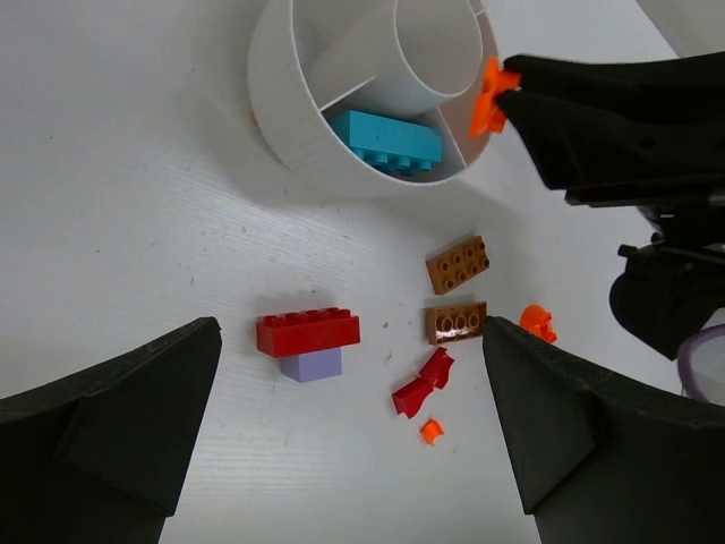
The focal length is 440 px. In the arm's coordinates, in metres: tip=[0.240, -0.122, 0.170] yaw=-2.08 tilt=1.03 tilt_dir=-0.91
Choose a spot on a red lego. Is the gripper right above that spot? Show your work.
Red lego: at (288, 334)
Spot straight below the gripper: (218, 308)
Gap right in the picture ≈ 0.036 m
Gap up in the picture ≈ -0.018 m
Picture right, in the arm's axes = (cos(yaw), sin(yaw)) = (cos(-2.08), sin(-2.08)) = (-0.487, -0.873)
Picture up, in the arm's axes = (-sin(yaw), cos(yaw)) = (0.873, -0.487)
Move = gap right × picture right + gap up × picture up = 0.036 × (-0.487, -0.873) + (-0.018) × (0.873, -0.487) = (-0.033, -0.023) m
Target = tip + move = (0.240, -0.122) + (-0.033, -0.023) = (0.207, -0.145) m
Length of the move = √((-0.033)² + (-0.023)²) = 0.040 m
Lined up (within 0.02 m)? 0.040 ≥ 0.02, so no
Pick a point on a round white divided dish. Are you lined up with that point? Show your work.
Round white divided dish: at (296, 129)
Spot straight below the gripper: (218, 308)
Gap right in the picture ≈ 0.022 m
Gap up in the picture ≈ 0.098 m
Picture right, in the arm's axes = (cos(yaw), sin(yaw)) = (cos(-2.08), sin(-2.08)) = (-0.487, -0.873)
Picture up, in the arm's axes = (-sin(yaw), cos(yaw)) = (0.873, -0.487)
Move = gap right × picture right + gap up × picture up = 0.022 × (-0.487, -0.873) + 0.098 × (0.873, -0.487) = (0.075, -0.067) m
Target = tip + move = (0.240, -0.122) + (0.075, -0.067) = (0.315, -0.189) m
Length of the move = √(0.075² + (-0.067)²) = 0.101 m
Lined up (within 0.02 m)? 0.101 ≥ 0.02, so no
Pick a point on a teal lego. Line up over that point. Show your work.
Teal lego: at (406, 147)
Spot straight below the gripper: (218, 308)
Gap right in the picture ≈ 0.080 m
Gap up in the picture ≈ 0.091 m
Picture right, in the arm's axes = (cos(yaw), sin(yaw)) = (cos(-2.08), sin(-2.08)) = (-0.487, -0.873)
Picture up, in the arm's axes = (-sin(yaw), cos(yaw)) = (0.873, -0.487)
Move = gap right × picture right + gap up × picture up = 0.080 × (-0.487, -0.873) + 0.091 × (0.873, -0.487) = (0.040, -0.114) m
Target = tip + move = (0.240, -0.122) + (0.040, -0.114) = (0.280, -0.236) m
Length of the move = √(0.040² + (-0.114)²) = 0.121 m
Already lined up (within 0.02 m)? 0.121 ≥ 0.02, so no
